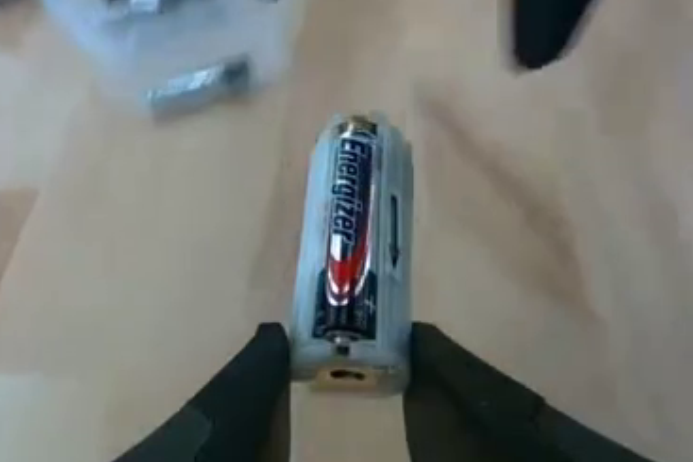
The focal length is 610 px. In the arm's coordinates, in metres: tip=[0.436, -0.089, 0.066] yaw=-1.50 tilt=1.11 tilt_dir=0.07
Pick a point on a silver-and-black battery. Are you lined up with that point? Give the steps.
Silver-and-black battery: at (350, 332)
Spot straight below the gripper: (346, 349)
Offset right in the picture ≈ -0.001 m
Offset up in the picture ≈ -0.004 m
Picture right, in the arm's axes = (cos(yaw), sin(yaw)) = (cos(-1.50), sin(-1.50)) = (0.071, -0.997)
Picture up, in the arm's axes = (-sin(yaw), cos(yaw)) = (0.997, 0.071)
Move = offset right × picture right + offset up × picture up = -0.001 × (0.071, -0.997) + (-0.004) × (0.997, 0.071) = (-0.004, 0.001) m
Target = tip + move = (0.436, -0.089) + (-0.004, 0.001) = (0.432, -0.088) m
Distance to move = √((-0.004)² + 0.001²) = 0.004 m
Lined up (within 0.02 m)? 0.004 < 0.02, so yes
